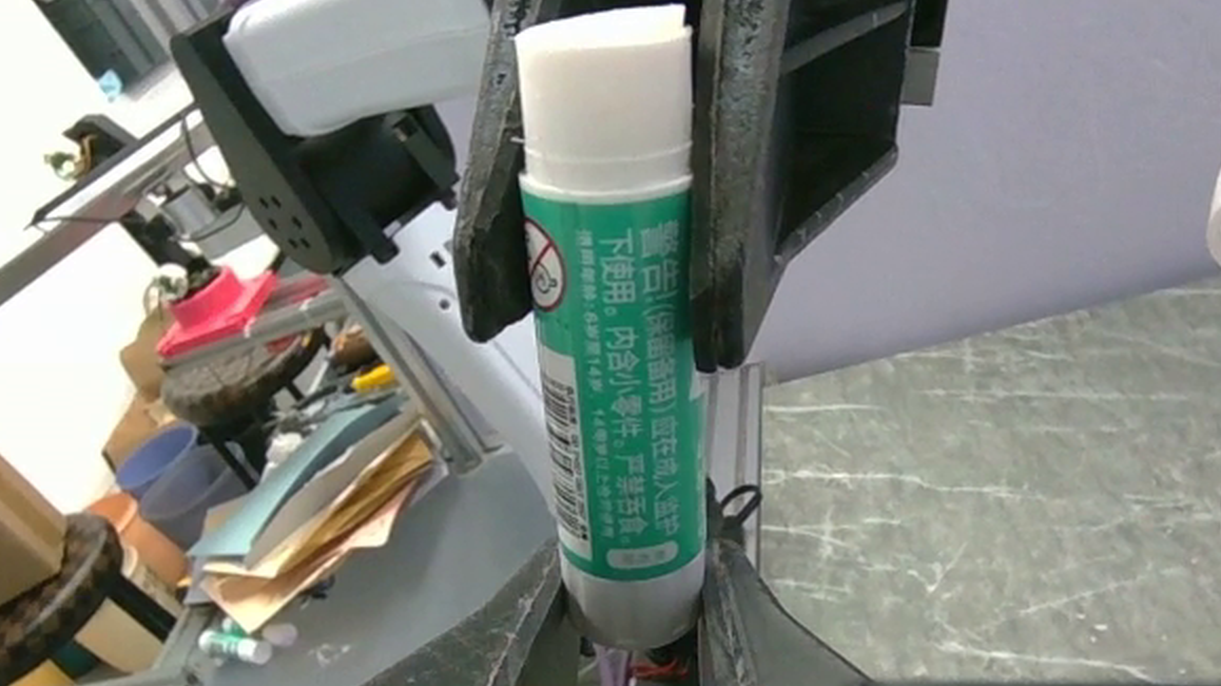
Report the longest visible dimension of the glue stick near x=599, y=62. Measure in centimeters. Answer in a sentence.
Answer:
The physical length of the glue stick near x=599, y=62 comes to roughly 7.4 centimeters.
width of the glue stick near x=599, y=62? Measure in centimeters. Answer in a sentence.
Answer:
The true width of the glue stick near x=599, y=62 is 1.6 centimeters.
What's the straight distance from the green label near x=606, y=248 over to the glue stick near x=599, y=62? Measure in centimeters. Answer in a sentence.
Answer:
The distance of the green label near x=606, y=248 from the glue stick near x=599, y=62 is about 1.7 centimeters.
How wide should I open the fingers to get around the green label near x=606, y=248? Measure in centimeters. Answer in a sentence.
Answer:
The physical width of the green label near x=606, y=248 comes out to 1.7 centimeters.
